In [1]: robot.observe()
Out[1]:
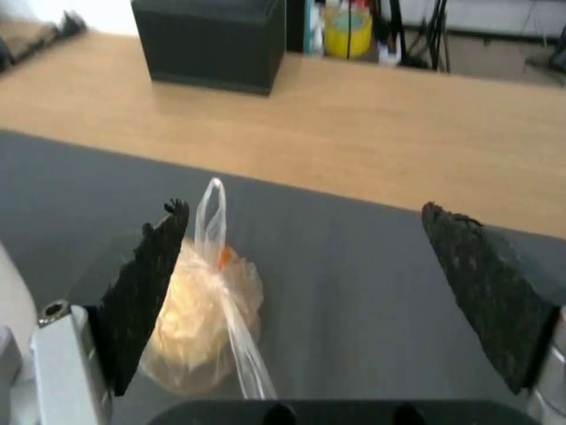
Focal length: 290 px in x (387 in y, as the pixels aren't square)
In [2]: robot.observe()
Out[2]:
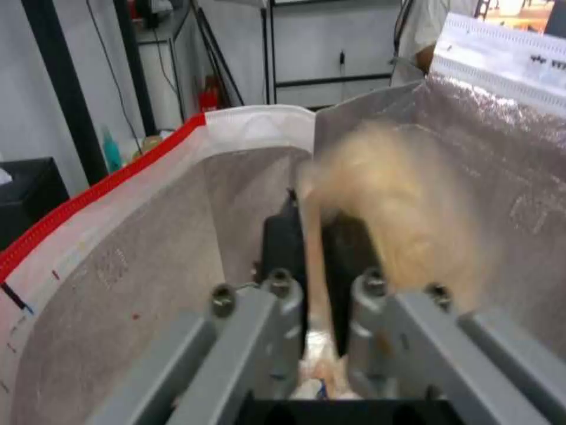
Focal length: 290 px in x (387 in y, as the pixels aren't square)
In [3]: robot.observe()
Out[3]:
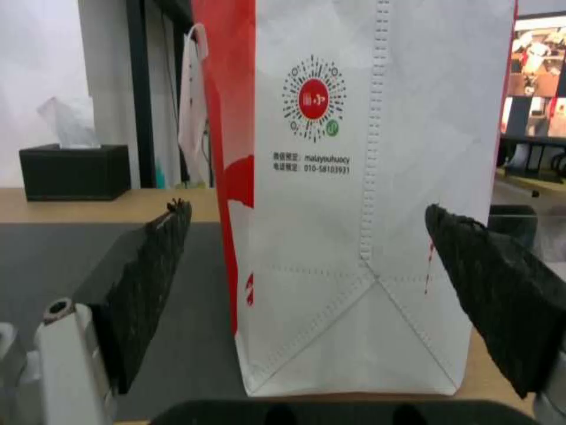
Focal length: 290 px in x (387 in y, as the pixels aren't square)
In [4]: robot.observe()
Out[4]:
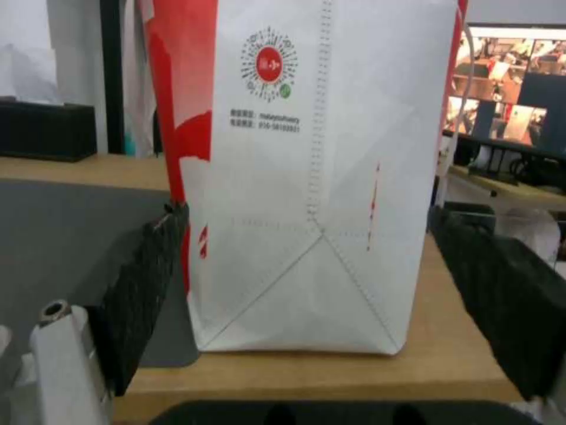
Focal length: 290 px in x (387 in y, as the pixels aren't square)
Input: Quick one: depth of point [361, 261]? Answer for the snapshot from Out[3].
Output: 227 millimetres.
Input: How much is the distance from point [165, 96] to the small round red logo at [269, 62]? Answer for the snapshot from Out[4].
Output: 94 millimetres.
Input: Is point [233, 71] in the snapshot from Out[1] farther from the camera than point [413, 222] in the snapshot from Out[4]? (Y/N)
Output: Y.
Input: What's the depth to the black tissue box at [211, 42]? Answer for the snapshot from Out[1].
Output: 421 millimetres.
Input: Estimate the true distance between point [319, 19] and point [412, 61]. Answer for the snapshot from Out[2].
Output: 1207 millimetres.
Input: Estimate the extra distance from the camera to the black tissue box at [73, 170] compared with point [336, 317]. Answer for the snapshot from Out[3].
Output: 478 millimetres.
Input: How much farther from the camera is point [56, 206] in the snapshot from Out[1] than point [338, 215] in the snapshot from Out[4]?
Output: 88 millimetres.
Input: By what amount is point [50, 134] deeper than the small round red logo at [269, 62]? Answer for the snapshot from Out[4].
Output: 458 millimetres.
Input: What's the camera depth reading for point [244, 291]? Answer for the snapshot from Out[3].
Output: 245 millimetres.
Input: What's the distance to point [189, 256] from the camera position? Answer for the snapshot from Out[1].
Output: 222 millimetres.
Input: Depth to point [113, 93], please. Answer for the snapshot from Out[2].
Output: 1049 millimetres.
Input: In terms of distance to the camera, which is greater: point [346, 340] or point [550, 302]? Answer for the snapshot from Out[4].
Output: Point [346, 340].
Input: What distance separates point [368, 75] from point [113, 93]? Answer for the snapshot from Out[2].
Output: 2532 millimetres.
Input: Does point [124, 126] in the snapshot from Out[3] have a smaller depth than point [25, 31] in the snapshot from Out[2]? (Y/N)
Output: N.
